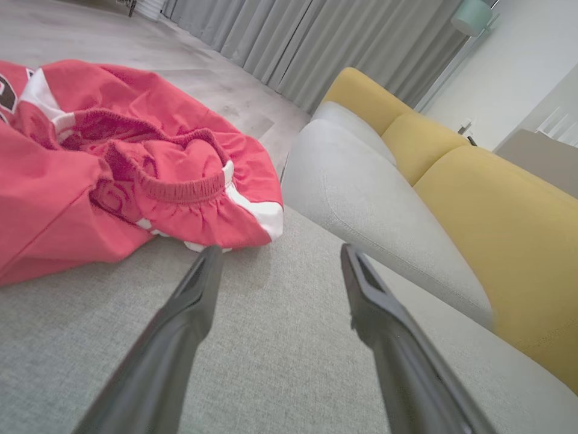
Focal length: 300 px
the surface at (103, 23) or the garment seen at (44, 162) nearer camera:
The garment seen at (44, 162)
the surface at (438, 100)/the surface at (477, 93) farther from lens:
The surface at (438, 100)
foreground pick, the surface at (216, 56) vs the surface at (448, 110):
The surface at (448, 110)
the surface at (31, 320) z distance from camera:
0.15 meters
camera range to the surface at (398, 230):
0.71 meters
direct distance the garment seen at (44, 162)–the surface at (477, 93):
2.81 meters
